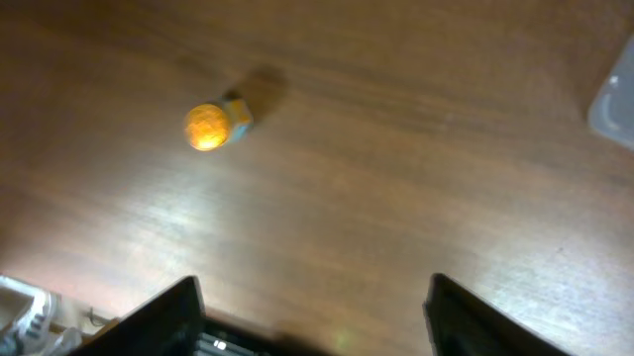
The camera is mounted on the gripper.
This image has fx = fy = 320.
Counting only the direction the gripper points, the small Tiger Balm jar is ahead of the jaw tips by 202 mm.
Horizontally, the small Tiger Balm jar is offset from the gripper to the left.
